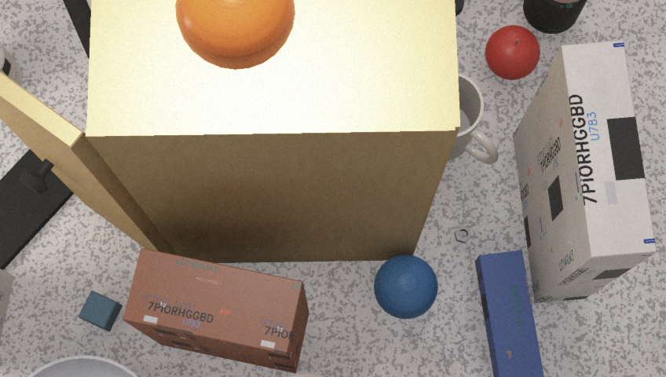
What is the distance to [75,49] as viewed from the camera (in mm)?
1259

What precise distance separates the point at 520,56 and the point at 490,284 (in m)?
0.248

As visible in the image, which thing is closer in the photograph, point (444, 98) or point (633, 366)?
point (444, 98)

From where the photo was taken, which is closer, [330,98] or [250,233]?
[330,98]

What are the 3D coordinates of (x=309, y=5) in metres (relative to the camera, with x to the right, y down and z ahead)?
(-0.016, -0.123, 0.749)

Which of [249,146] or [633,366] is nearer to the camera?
[249,146]

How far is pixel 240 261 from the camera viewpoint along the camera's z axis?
1.191 meters

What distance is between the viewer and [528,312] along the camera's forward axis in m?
1.148

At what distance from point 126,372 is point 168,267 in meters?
0.195

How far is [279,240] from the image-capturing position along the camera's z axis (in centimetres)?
108.3

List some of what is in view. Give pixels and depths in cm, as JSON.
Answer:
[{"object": "cube", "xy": [100, 311], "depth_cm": 115.8}, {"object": "box", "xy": [218, 309], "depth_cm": 97.0}]

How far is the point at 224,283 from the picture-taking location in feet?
3.200

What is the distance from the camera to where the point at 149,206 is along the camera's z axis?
932mm

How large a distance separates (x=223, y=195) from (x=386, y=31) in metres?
0.226

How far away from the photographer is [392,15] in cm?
74.7

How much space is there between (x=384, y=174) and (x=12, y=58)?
0.564 metres

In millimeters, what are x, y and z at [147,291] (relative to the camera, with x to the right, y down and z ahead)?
(-162, 90, 974)

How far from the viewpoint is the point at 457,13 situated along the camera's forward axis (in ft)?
4.141
